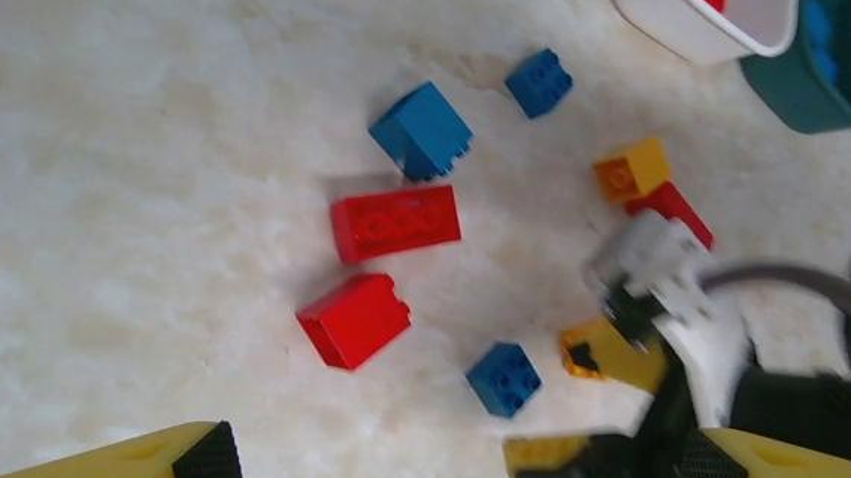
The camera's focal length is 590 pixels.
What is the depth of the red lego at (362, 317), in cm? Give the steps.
True size ≈ 4.4 cm
Opposite edges: (316, 347), (394, 297)
Size in the image = √((394 - 316)² + (347 - 297)²) = 93 px
Depth = focal length × true size / size in the image = 590 × 4.4 / 93 = 27.9 cm
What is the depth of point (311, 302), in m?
0.29
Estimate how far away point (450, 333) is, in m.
0.34
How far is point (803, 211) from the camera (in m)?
0.58
